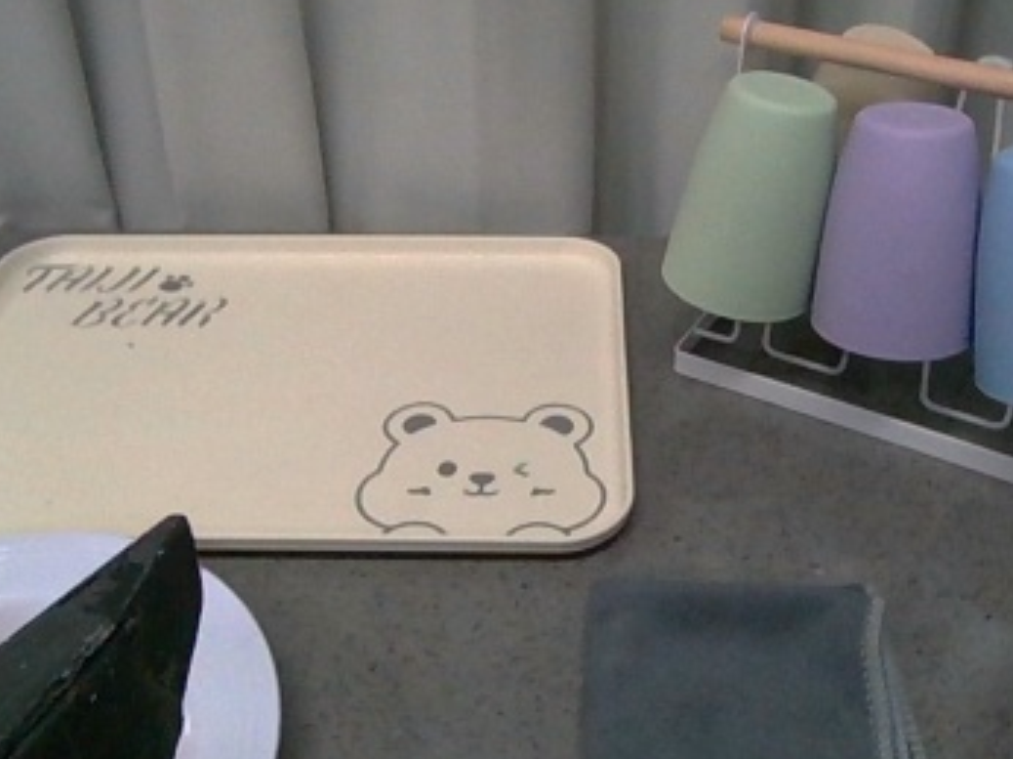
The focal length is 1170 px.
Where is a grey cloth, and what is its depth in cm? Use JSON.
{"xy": [753, 754], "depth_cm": 42.2}
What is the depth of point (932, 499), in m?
0.560
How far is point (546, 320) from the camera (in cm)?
69.6
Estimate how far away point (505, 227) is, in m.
0.776
